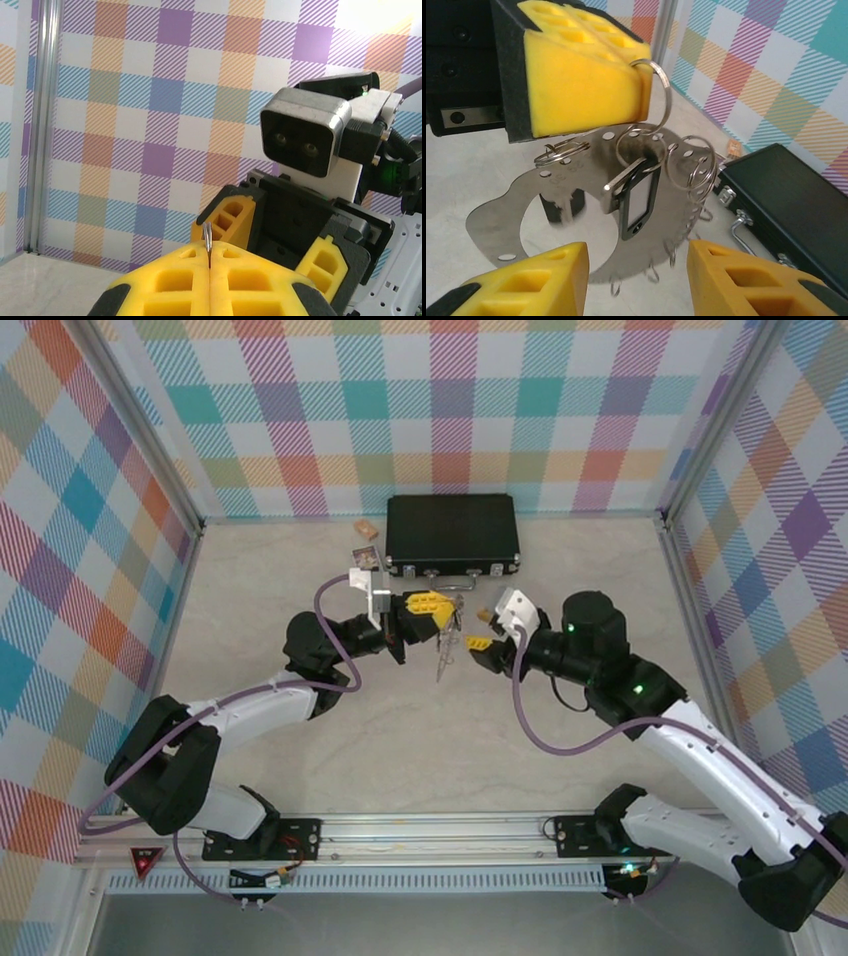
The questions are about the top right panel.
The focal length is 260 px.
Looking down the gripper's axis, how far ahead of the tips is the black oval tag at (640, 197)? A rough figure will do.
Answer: Around 2 cm
